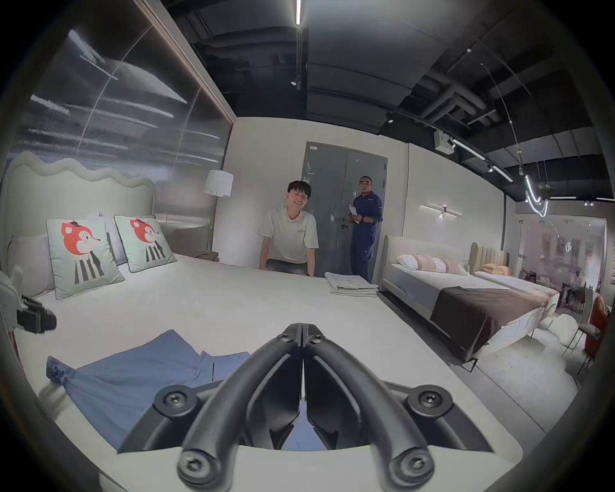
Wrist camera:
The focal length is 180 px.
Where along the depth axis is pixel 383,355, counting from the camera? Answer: The camera is 0.48 m from pixel 383,355.
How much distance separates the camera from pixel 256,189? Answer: 2.74 m.
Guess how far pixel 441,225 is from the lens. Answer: Approximately 2.91 m.
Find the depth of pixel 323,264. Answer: Roughly 2.92 m.
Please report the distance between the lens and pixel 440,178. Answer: Estimated at 2.82 m.
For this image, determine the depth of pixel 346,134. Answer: I'd estimate 2.71 m.
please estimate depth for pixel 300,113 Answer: 2.64 m or so.
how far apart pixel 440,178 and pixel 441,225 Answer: 0.94 m or so.
